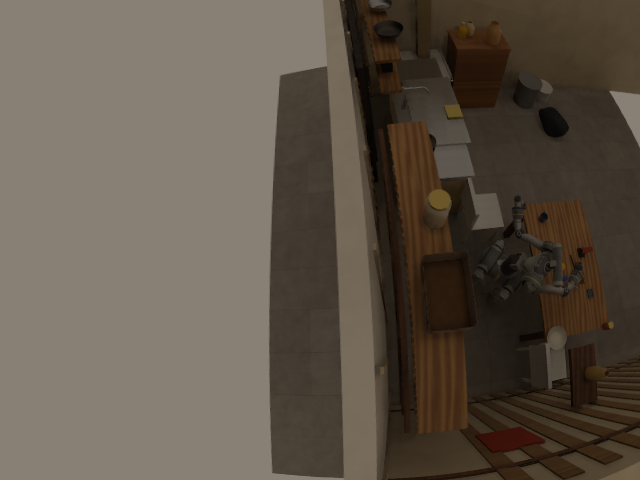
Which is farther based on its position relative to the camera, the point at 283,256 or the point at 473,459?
the point at 283,256

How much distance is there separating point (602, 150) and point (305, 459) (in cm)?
586.5

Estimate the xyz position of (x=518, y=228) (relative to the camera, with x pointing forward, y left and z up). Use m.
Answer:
(2.499, -1.746, 0.101)

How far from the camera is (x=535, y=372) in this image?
2389mm

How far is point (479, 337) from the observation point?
10.403ft

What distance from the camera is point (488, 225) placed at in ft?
10.117

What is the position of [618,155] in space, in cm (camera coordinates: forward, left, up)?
(338.2, -457.7, 129.6)

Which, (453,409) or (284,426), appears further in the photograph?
(284,426)

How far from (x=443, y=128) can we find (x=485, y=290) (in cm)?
184.2

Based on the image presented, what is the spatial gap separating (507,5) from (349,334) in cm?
436.3

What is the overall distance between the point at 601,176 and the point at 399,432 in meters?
4.369

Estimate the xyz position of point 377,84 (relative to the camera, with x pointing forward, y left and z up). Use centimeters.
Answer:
(441.3, -85.5, 231.1)

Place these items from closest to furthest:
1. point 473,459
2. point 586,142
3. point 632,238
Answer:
1. point 473,459
2. point 632,238
3. point 586,142

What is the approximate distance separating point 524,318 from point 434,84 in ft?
9.407

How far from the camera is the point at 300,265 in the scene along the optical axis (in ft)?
12.839

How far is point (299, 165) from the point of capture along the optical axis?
441.6 centimetres

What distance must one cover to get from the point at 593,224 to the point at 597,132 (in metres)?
1.691

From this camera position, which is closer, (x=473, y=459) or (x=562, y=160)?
(x=473, y=459)

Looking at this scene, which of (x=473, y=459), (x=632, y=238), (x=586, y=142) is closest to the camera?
(x=473, y=459)

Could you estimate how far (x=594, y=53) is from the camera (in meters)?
3.142

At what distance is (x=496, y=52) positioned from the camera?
10.321ft

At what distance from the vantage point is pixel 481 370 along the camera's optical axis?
9.982 ft

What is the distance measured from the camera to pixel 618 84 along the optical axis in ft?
11.620
